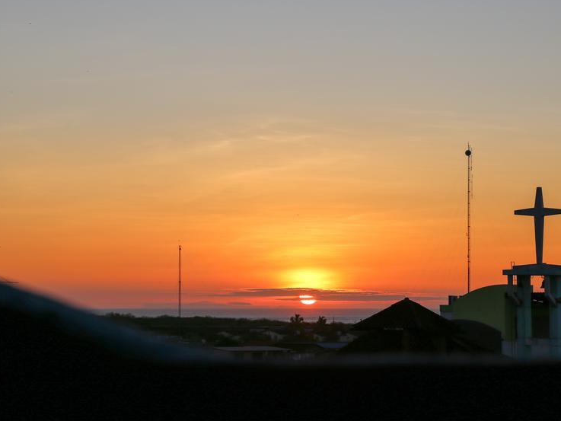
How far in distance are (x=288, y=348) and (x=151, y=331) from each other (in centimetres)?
6196

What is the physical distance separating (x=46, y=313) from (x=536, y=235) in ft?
157

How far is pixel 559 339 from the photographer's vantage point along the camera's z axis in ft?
151

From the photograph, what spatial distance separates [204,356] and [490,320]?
5052 centimetres

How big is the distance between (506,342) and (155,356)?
161 ft

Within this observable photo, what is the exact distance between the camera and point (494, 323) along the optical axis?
5184 cm

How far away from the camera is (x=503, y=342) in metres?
50.1

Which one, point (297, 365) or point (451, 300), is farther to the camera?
point (451, 300)

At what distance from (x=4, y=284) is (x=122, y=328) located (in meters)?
0.53

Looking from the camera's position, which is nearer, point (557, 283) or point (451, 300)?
point (557, 283)

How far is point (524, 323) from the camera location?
47.0 m

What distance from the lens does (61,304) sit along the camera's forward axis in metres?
3.62

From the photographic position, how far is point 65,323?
142 inches

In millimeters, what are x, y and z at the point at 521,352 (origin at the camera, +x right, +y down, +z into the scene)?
(13312, 7851, 46236)

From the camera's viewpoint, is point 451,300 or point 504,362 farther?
point 451,300

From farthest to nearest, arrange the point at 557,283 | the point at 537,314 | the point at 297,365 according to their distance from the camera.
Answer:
1. the point at 537,314
2. the point at 557,283
3. the point at 297,365

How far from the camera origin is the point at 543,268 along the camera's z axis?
46.1m

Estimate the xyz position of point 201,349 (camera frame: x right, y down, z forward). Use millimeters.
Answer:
(-363, 639, 3857)

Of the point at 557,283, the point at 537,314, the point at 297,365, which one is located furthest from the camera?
the point at 537,314

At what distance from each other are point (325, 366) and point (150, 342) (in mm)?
784

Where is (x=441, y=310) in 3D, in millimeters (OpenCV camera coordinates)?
(11373, 7026, 59135)

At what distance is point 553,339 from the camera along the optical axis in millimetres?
45700

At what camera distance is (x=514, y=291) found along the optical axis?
157ft
